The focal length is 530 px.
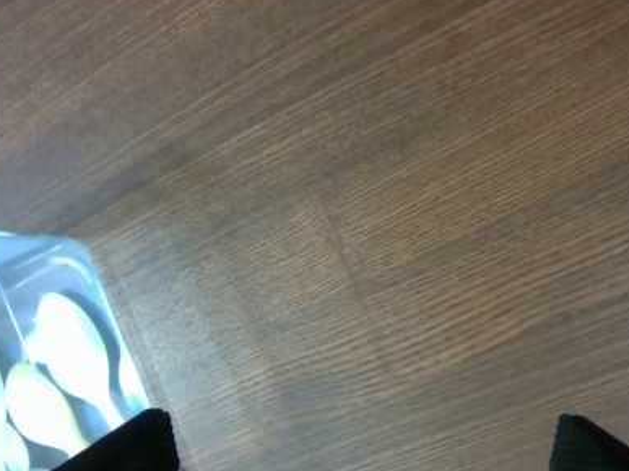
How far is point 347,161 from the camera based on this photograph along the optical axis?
0.25 metres

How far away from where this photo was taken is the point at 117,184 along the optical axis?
0.962 ft

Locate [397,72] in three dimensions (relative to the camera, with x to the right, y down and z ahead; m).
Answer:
(0.039, -0.077, 0.246)

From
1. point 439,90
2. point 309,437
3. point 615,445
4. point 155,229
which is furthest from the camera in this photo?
point 155,229

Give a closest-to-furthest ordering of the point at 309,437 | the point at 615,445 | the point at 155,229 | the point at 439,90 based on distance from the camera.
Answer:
the point at 615,445 → the point at 439,90 → the point at 309,437 → the point at 155,229

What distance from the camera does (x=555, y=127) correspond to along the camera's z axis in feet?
0.74

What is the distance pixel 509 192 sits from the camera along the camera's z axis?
9.11 inches

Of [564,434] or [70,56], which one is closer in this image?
[564,434]

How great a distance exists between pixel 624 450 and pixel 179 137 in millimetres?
252

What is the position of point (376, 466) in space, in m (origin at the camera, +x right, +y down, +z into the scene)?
(0.030, 0.112, 0.252)

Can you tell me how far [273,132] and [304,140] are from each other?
0.02m

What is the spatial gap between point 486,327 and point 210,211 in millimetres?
148

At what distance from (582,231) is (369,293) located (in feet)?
0.33

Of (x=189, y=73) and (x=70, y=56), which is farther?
(x=70, y=56)

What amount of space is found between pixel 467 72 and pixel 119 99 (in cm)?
18.2

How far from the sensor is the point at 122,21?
291 mm

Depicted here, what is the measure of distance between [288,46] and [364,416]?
0.607ft

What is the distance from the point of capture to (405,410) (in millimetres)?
247

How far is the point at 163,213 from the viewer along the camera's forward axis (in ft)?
0.94

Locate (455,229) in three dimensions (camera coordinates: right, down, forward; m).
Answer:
(0.065, -0.003, 0.239)

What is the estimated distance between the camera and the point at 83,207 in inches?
11.81

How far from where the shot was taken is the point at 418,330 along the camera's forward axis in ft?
0.80
